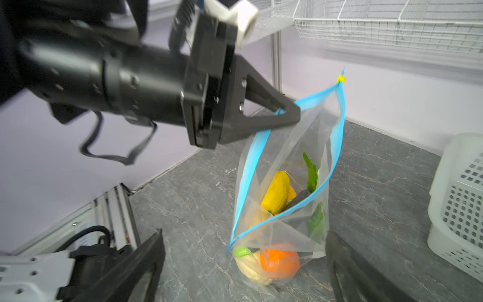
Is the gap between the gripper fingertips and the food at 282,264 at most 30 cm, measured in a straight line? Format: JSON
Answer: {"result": true}
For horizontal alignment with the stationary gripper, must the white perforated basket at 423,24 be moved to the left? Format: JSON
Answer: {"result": true}
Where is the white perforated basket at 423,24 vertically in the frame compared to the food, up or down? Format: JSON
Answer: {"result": "up"}
